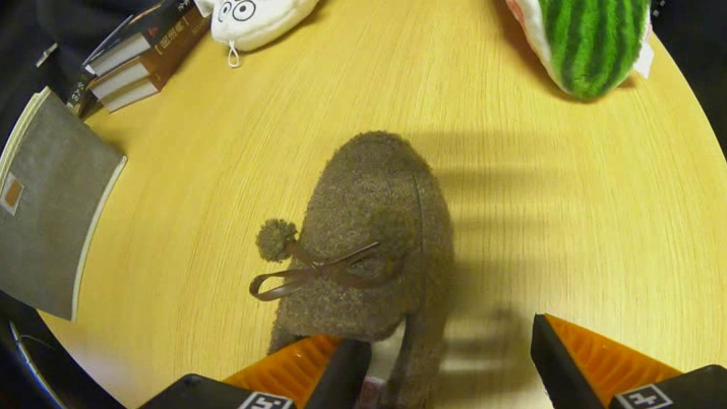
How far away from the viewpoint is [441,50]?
30.7cm

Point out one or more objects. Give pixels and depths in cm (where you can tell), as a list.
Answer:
- tabletop (587, 219): 18.0 cm
- shoe (367, 249)

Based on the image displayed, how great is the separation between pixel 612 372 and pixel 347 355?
0.097 metres

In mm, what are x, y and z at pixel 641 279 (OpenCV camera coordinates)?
(167, 58, 149)

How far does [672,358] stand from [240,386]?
231 millimetres

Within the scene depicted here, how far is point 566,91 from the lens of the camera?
227 millimetres

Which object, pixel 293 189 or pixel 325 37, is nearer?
pixel 293 189

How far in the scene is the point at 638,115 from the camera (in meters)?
0.201

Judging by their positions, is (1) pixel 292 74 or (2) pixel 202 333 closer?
(2) pixel 202 333

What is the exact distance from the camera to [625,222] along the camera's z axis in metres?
0.169

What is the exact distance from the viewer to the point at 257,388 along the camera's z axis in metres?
0.092

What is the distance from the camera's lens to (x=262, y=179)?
0.283 meters

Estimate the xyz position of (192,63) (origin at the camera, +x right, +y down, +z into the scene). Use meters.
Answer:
(-0.298, -0.248, 0.449)

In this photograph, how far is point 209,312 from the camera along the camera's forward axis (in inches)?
9.33

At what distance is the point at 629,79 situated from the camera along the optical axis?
8.69 inches

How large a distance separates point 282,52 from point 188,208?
247 millimetres

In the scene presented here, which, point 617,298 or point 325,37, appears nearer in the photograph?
point 617,298

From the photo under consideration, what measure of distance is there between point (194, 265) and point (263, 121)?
0.559 ft
